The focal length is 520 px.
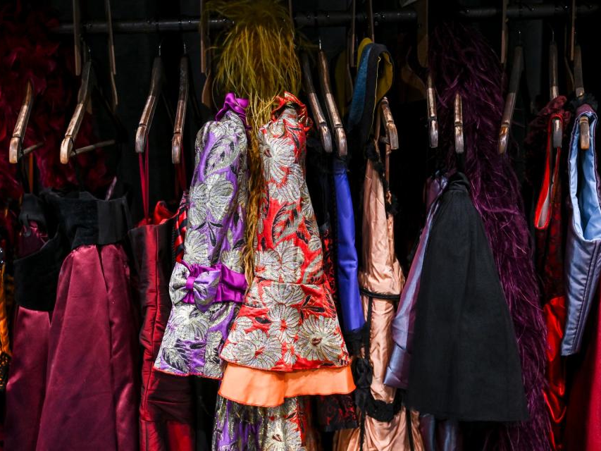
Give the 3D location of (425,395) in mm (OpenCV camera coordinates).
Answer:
(228, 312, 944)

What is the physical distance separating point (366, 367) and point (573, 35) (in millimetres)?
822

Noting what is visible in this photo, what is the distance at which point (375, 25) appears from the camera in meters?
1.14

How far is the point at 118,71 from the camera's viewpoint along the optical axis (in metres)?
1.40

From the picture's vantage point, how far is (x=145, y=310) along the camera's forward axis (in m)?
1.04

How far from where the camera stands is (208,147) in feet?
3.08

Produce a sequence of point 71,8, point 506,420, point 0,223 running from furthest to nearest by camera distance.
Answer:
point 71,8, point 0,223, point 506,420

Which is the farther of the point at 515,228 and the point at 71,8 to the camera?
the point at 71,8

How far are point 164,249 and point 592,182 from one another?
0.85 metres

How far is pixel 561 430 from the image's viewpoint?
3.74 ft

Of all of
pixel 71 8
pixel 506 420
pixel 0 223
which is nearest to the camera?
pixel 506 420

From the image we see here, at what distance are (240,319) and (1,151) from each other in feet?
2.07

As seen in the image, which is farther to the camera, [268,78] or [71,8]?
[71,8]

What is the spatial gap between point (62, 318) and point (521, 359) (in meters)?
0.91

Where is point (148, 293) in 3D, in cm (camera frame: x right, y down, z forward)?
(-30, 14, 103)

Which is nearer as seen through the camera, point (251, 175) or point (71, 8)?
point (251, 175)

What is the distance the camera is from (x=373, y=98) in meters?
0.94

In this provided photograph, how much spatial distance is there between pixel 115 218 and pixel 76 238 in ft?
0.27

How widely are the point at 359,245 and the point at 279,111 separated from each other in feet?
1.09

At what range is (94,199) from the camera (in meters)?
1.03

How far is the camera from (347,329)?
101cm

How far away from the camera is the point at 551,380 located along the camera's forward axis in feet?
3.64

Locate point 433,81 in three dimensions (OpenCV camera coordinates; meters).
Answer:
(0.27, -0.29, 1.05)
